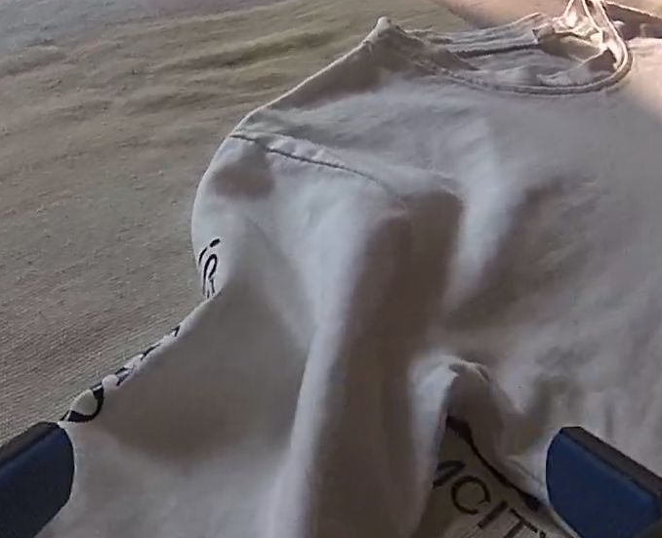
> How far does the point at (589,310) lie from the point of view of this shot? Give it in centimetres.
About 25.8 centimetres from the camera.
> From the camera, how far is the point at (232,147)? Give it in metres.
0.287 metres.
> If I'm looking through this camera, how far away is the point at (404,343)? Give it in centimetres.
About 22.4 centimetres from the camera.
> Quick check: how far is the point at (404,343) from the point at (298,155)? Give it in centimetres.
Straight line: 10.6 centimetres.
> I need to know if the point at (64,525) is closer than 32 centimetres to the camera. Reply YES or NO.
YES
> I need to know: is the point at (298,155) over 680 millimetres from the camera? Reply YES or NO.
NO
